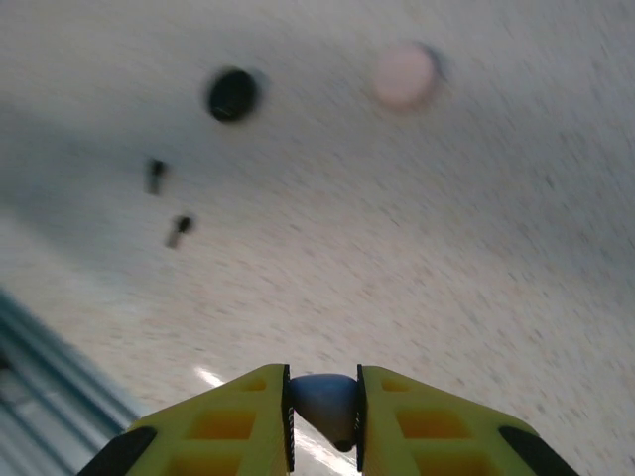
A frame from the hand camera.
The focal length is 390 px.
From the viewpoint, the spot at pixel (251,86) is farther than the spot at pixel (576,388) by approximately 0.10 m.
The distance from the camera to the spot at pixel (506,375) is 0.24 m.
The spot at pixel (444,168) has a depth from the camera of 0.28 m.
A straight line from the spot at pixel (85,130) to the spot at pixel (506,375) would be 0.45 m long.
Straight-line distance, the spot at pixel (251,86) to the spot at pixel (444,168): 0.18 m.
